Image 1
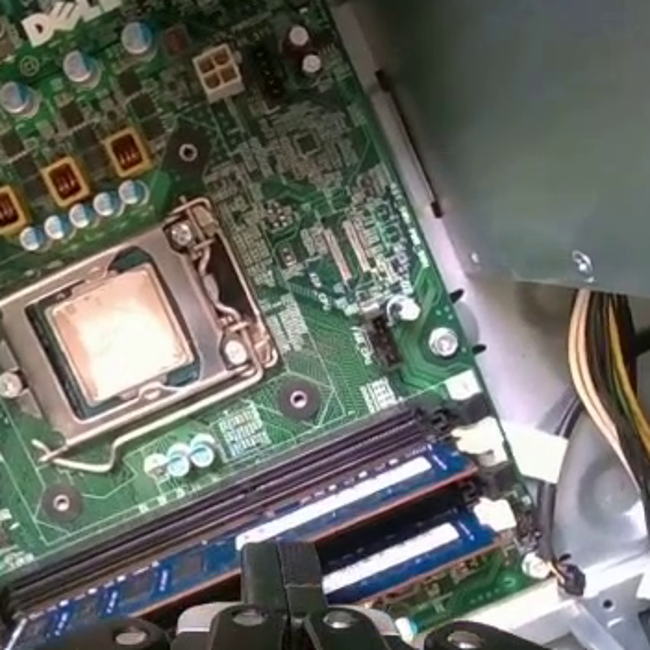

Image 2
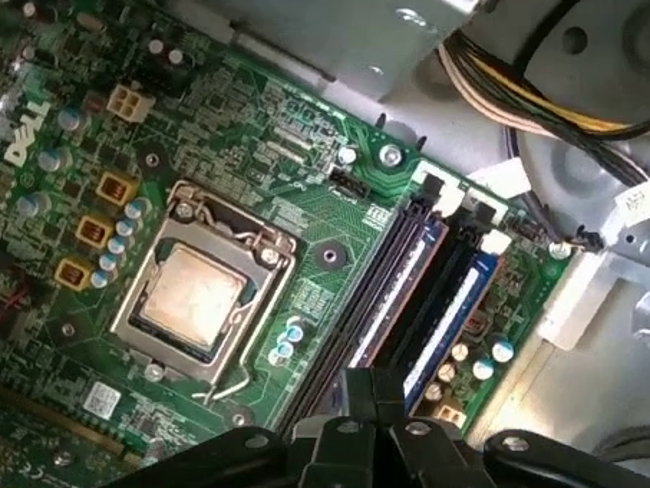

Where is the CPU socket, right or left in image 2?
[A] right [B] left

B

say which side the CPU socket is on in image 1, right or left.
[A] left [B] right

A

